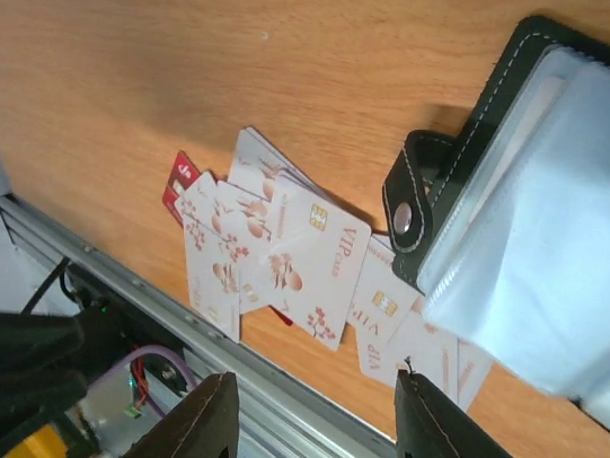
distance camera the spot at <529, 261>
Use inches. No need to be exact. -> 5 in.
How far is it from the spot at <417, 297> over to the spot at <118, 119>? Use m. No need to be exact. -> 0.23 m.
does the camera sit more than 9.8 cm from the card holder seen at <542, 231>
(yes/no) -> Yes.
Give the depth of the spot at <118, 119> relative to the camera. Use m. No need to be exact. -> 0.30 m.
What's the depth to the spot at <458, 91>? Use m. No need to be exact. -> 0.14 m.
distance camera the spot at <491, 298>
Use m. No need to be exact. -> 0.15 m.
